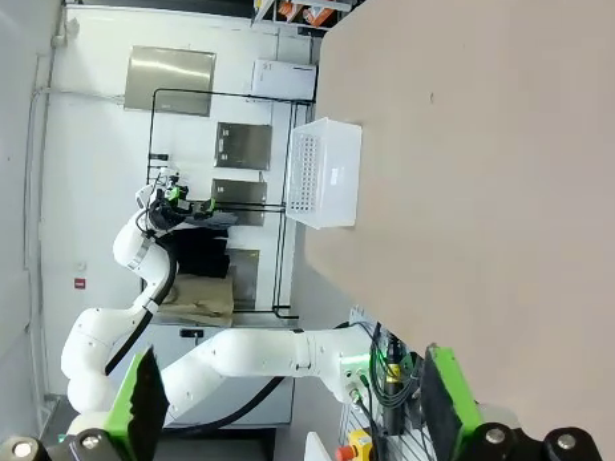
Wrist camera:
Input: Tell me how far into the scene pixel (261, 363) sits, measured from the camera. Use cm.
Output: 99.8 centimeters
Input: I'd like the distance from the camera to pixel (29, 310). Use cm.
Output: 371.6 centimeters
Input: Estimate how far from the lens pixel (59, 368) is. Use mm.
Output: 4072 millimeters
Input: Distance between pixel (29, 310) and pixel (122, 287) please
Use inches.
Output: 35.0 inches
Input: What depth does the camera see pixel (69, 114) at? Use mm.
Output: 3800 millimeters
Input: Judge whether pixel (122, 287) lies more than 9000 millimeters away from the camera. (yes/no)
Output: no
